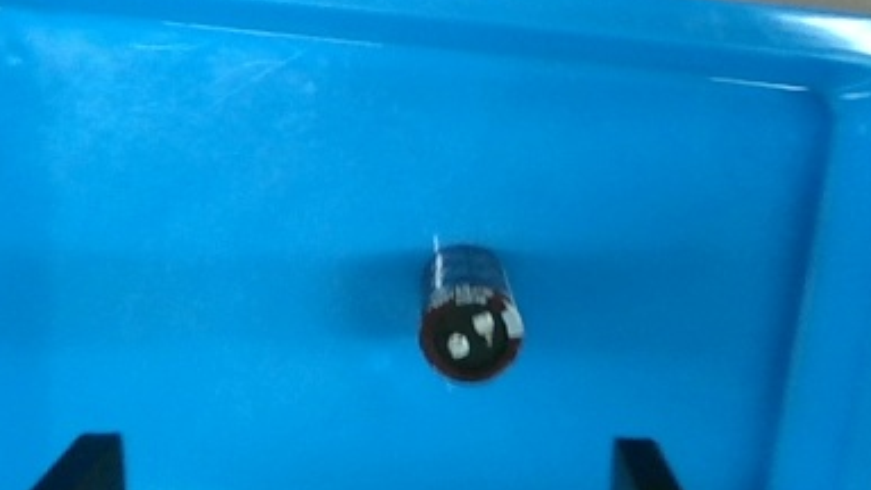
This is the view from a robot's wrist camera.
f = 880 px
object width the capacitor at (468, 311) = 0.028m
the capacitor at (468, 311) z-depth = 0.251m
